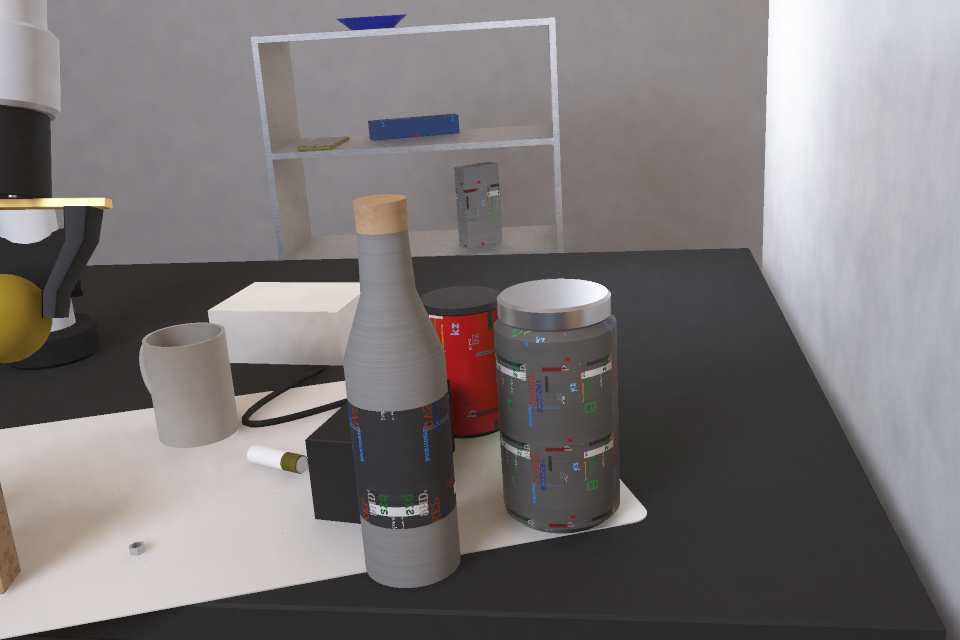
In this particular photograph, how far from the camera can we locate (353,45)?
337.9 cm

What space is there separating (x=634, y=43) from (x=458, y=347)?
2.802 m

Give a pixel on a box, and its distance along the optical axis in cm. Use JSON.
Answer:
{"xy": [288, 322], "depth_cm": 96.9}

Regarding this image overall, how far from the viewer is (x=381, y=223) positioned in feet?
1.738

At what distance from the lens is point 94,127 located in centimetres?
351.7

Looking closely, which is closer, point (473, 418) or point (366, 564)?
point (366, 564)

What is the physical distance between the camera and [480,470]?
2.382 feet

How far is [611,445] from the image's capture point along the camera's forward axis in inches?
24.55

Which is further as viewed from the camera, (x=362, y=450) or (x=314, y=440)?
(x=314, y=440)

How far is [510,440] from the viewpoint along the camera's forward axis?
62.4 cm

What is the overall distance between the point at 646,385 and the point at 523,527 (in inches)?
10.68

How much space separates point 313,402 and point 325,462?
23.3 cm

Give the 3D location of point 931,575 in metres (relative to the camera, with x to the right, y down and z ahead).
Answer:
(0.282, 0.160, 0.603)

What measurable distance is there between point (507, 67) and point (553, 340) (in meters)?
2.927

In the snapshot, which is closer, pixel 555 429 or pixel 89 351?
pixel 555 429

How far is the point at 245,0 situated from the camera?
3.353 m

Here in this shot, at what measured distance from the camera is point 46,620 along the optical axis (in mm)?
572

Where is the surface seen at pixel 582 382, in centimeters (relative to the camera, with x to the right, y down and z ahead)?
(6.3, 3.9, 59.5)
